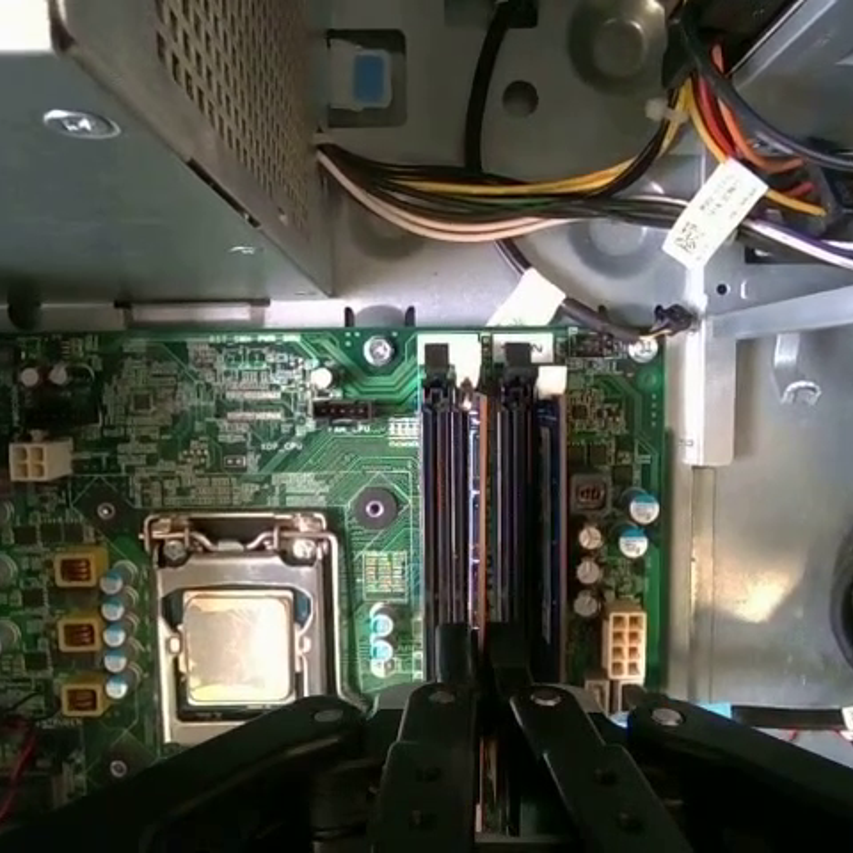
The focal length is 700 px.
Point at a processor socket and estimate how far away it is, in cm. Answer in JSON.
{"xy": [239, 647], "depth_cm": 19.3}
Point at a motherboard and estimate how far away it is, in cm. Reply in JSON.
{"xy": [135, 541], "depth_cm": 19.5}
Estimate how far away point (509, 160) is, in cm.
19.7
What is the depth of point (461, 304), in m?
0.199
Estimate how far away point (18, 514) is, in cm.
19.4
